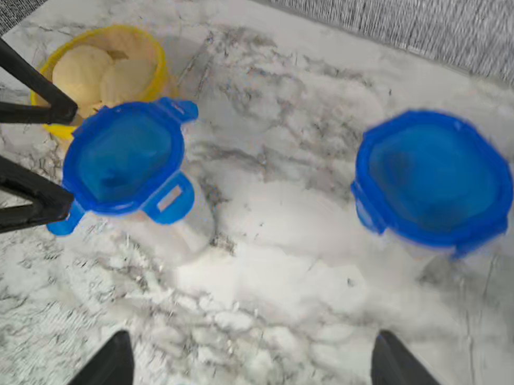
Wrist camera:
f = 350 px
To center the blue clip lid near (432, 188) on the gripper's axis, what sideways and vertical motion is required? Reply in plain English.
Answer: Shift 0.108 m right and 0.026 m down.
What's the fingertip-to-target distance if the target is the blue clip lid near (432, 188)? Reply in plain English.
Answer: 0.166 m.
